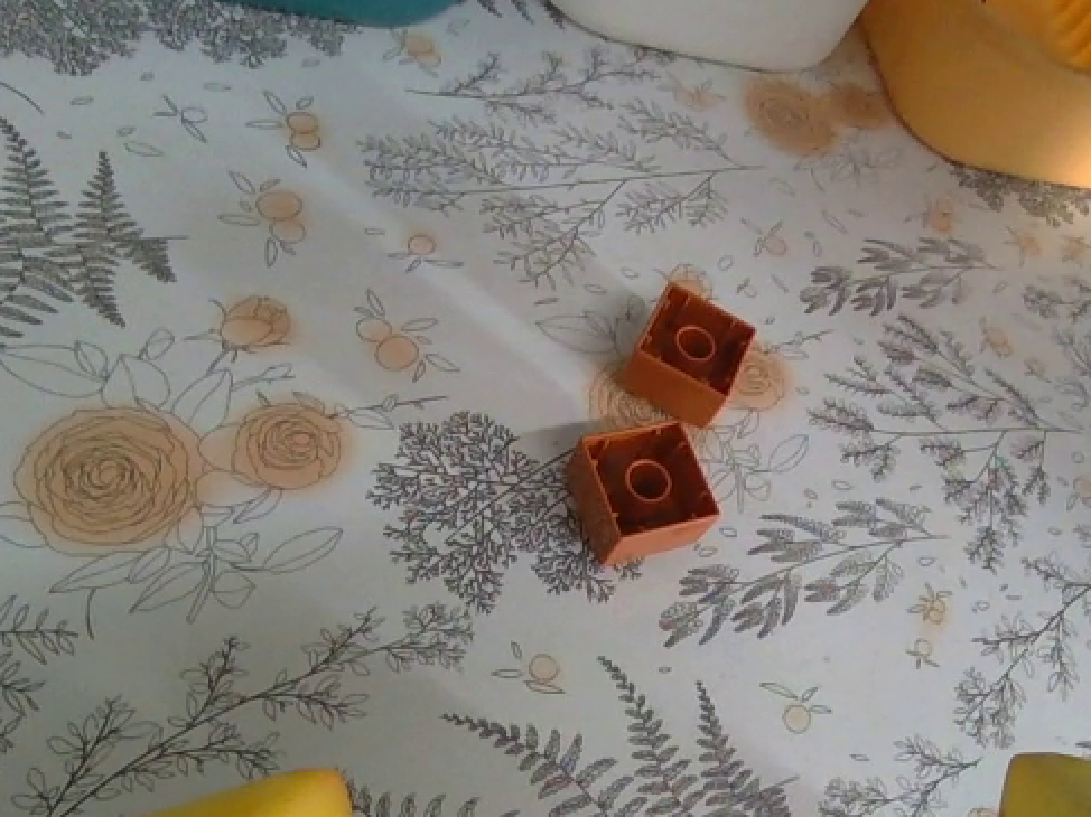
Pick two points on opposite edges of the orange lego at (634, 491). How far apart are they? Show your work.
Real size ≈ 3.6 cm
Edges: (577, 507), (702, 473)
Apparent size = √((702 - 577)² + (507 - 473)²) = 130 px
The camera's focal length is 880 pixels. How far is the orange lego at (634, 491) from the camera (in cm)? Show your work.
Depth = focal length · real size / apparent size = 880 · 3.6 / 130 = 24.4 cm
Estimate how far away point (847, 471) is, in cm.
29.3
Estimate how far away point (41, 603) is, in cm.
19.6
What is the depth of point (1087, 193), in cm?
42.5
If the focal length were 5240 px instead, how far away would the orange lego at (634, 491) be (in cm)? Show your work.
Depth = focal length · real size / apparent size = 5240 · 3.6 / 130 = 145.1 cm
